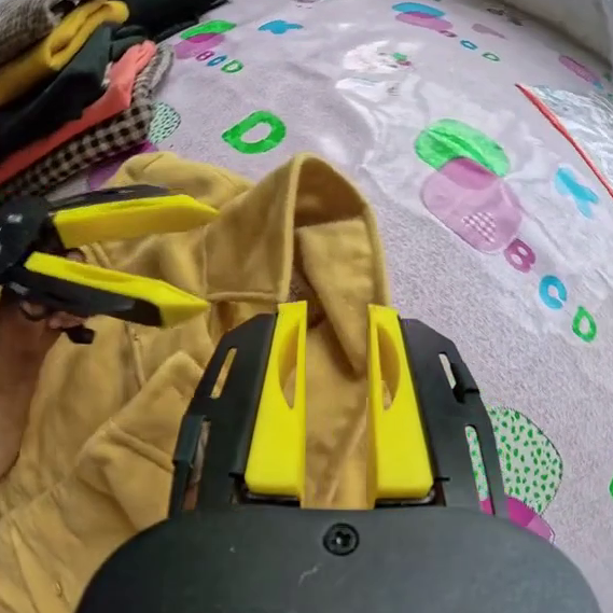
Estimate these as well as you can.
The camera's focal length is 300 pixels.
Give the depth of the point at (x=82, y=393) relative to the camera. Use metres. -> 0.277 metres.
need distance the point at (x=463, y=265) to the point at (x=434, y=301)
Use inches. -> 2.3 inches.
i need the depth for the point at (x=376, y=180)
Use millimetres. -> 355 millimetres.
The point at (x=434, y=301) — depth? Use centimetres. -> 30.1 centimetres.
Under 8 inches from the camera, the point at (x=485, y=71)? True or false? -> False.
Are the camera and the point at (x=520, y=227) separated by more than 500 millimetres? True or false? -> False.
